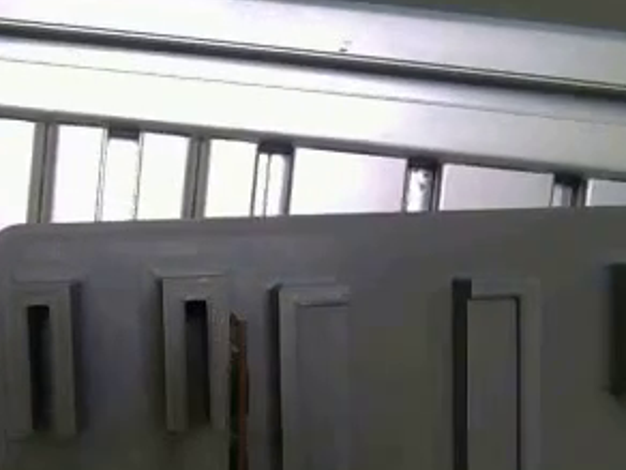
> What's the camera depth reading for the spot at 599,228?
23.6 centimeters
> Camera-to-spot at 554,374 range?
23.0 centimeters
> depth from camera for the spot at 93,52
22.2 centimeters
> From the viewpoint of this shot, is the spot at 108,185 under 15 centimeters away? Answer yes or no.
No
